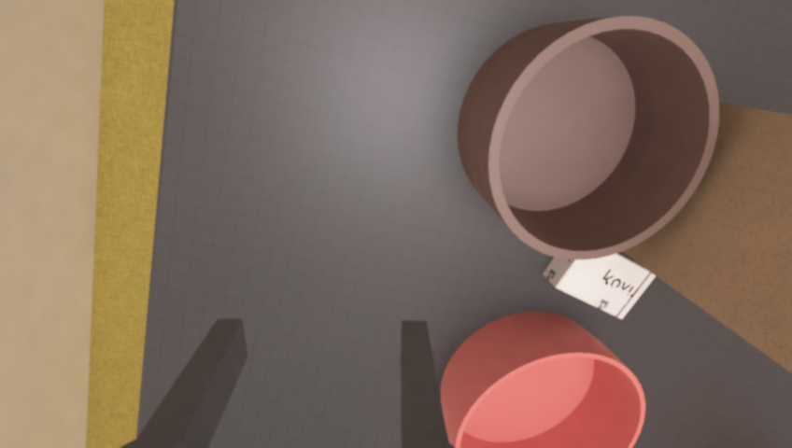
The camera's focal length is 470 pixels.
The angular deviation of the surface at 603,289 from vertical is 90°.
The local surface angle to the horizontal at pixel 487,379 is 89°.
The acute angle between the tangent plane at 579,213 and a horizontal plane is 88°.
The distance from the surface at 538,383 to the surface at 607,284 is 8.9 cm.
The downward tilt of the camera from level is 66°.
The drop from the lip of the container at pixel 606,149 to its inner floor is 5.1 cm.
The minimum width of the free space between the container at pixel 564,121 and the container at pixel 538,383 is 6.0 cm.
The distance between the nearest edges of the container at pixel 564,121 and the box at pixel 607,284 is 1.2 cm.
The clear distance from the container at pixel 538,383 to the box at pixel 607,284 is 1.7 cm.
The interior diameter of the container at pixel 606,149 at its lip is 9.8 cm.
